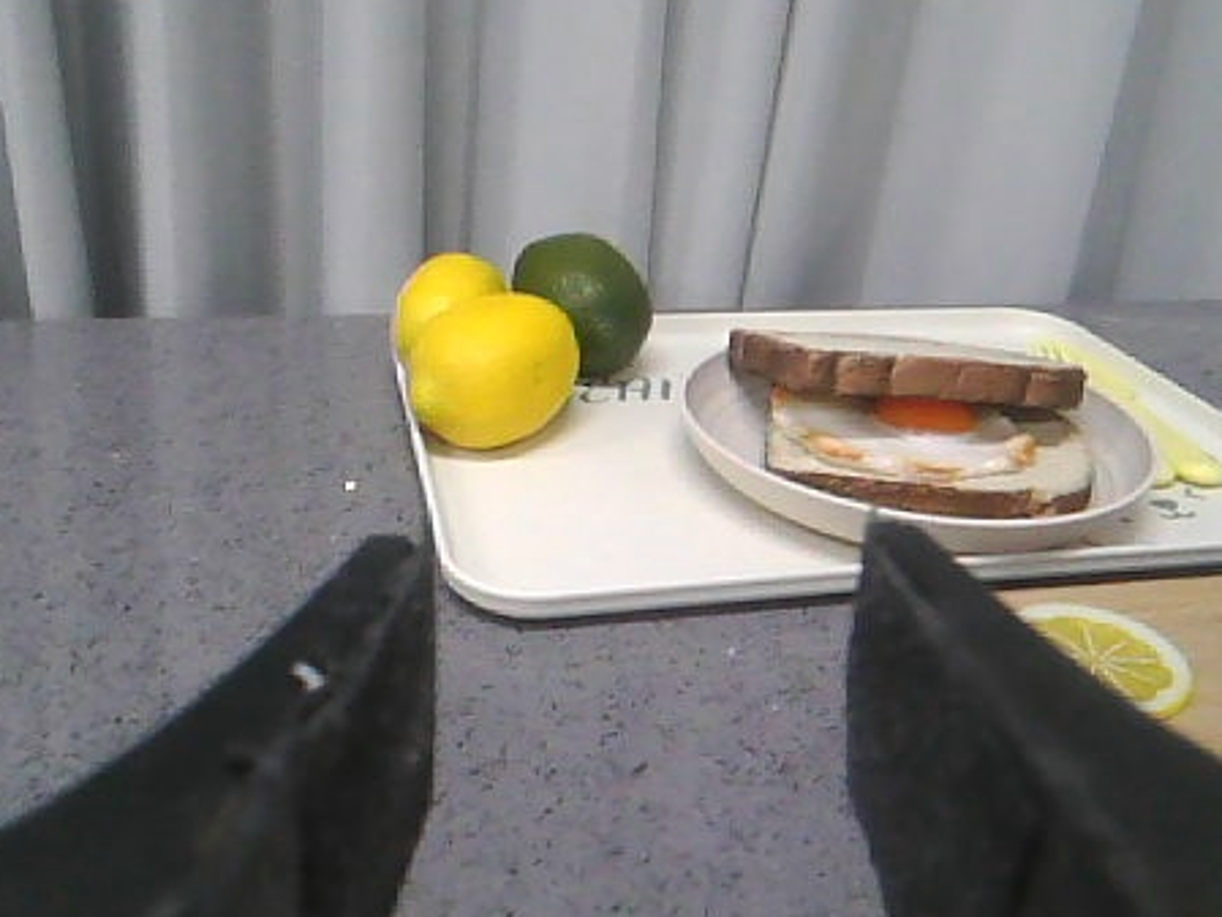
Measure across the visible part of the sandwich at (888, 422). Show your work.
Real span ≈ 13.4 cm
Opposite edges: (770, 408), (1086, 446)
Span in pixels = √((1086 − 770)² + (446 − 408)²) = 318 px
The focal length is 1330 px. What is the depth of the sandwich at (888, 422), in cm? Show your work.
Depth = focal length × real span / span in pixels = 1330 × 13.4 / 318 = 56.0 cm
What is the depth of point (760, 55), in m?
0.737
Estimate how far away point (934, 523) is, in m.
0.475
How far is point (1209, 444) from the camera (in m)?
0.620
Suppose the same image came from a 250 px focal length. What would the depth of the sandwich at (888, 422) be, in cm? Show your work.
Depth = focal length × real span / span in pixels = 250 × 13.4 / 318 = 10.5 cm
